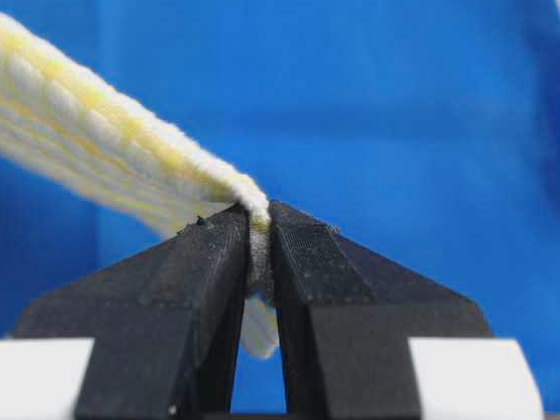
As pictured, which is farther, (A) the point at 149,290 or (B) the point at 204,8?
(B) the point at 204,8

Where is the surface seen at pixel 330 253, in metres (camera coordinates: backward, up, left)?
(-0.118, -0.008, -0.009)

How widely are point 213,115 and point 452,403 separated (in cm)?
29.1

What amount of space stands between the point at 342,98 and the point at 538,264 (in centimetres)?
14.3

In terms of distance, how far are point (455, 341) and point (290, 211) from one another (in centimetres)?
7.4

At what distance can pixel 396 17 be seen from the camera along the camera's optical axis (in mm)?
404

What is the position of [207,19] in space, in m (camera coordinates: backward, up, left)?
(-0.369, 0.110, 0.042)

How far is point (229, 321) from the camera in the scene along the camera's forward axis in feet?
0.44

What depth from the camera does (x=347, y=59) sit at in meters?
0.39

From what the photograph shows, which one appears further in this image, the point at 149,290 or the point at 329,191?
the point at 329,191

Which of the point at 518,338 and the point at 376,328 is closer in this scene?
the point at 376,328

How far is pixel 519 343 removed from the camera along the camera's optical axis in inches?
13.41

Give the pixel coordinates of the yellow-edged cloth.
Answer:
(93, 130)

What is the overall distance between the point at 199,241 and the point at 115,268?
0.02 metres

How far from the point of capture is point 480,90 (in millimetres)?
397

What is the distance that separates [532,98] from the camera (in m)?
0.40

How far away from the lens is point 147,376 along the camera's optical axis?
7.7 cm

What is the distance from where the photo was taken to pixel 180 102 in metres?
0.35
